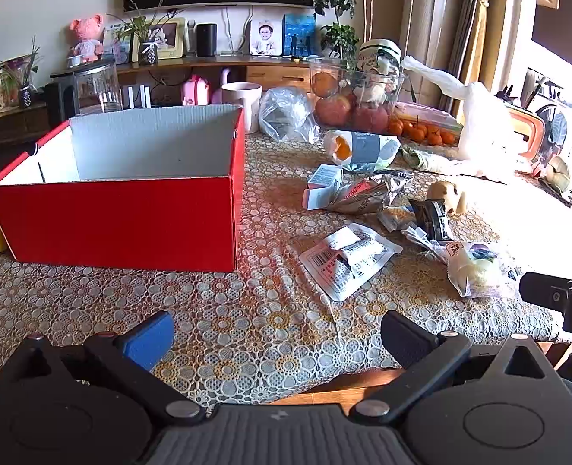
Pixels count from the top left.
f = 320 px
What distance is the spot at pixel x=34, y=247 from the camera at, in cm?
The depth is 28.2 centimeters.
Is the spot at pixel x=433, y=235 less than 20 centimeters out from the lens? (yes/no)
no
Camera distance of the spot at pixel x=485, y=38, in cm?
The spot at pixel x=485, y=38 sits about 131.8 centimeters away.
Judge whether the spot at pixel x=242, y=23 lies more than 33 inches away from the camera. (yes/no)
yes
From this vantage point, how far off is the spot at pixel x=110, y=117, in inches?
Close to 15.9 inches.
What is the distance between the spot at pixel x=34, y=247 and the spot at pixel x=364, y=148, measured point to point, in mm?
Just about 473 millimeters.
